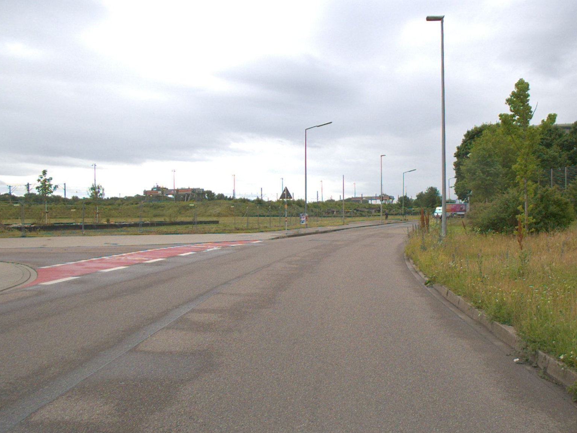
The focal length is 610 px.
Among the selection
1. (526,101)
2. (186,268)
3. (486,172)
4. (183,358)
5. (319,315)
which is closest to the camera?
(183,358)

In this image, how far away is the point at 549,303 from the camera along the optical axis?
6646 mm

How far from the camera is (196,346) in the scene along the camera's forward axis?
258 inches

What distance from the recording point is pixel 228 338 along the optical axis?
22.9ft

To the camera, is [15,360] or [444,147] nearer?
[15,360]

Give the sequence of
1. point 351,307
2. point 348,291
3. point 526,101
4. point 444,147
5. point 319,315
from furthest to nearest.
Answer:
point 444,147 > point 526,101 > point 348,291 > point 351,307 > point 319,315

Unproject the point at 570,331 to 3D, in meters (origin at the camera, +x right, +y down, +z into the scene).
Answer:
(2.70, 1.05, 5.71)

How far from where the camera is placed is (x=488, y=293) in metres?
8.61

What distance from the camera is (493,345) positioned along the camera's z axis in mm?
6595

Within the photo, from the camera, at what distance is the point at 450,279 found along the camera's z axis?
10985 millimetres

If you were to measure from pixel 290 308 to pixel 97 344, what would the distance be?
3.13m

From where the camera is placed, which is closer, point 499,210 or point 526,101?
point 526,101

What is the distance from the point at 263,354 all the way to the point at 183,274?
8.01 meters

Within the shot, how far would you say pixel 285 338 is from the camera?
7.00 meters

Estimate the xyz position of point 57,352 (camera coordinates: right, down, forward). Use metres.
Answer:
(-2.38, 1.33, 6.44)

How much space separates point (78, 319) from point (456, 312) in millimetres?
5240

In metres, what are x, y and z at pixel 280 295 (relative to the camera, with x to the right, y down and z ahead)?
(-0.14, 1.29, 10.56)

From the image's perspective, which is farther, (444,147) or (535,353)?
(444,147)

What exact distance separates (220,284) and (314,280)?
6.56 ft

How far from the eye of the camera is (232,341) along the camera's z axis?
6.77 metres

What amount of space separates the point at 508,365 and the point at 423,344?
1.09m

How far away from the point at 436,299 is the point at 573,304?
3610 mm

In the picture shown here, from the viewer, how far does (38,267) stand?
1605cm
